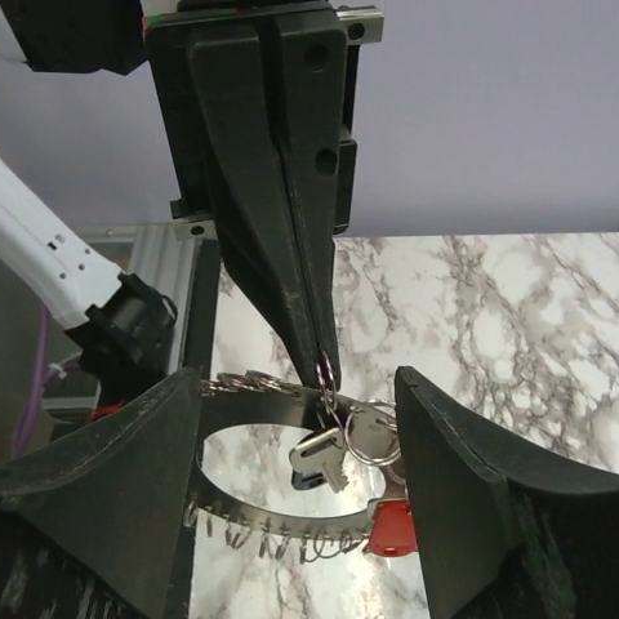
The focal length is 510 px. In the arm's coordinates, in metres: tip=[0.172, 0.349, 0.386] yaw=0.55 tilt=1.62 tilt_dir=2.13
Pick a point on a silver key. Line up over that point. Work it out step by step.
Silver key: pixel (323, 458)
Spot straight below the gripper: (291, 463)
Gap right in the picture ≈ 0.011 m
Gap up in the picture ≈ 0.003 m
Picture right, in the arm's axes = (cos(yaw), sin(yaw)) = (cos(0.55), sin(0.55)) = (0.853, 0.523)
Picture up, in the arm's axes = (-sin(yaw), cos(yaw)) = (-0.523, 0.853)
Move = gap right · picture right + gap up · picture up = 0.011 · (0.853, 0.523) + 0.003 · (-0.523, 0.853) = (0.008, 0.008) m
New position = tip + move = (0.172, 0.349) + (0.008, 0.008) = (0.180, 0.357) m
Length of the move = √(0.008² + 0.008²) = 0.011 m
Lined up to begin with (within 0.02 m)? 0.011 < 0.02, so yes
